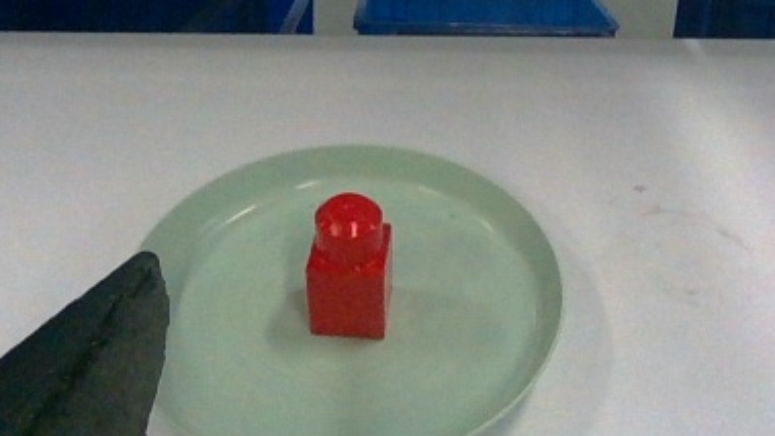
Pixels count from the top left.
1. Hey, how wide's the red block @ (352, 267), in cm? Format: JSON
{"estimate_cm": 3.2}
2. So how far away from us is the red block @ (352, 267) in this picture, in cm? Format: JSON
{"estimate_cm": 31.6}
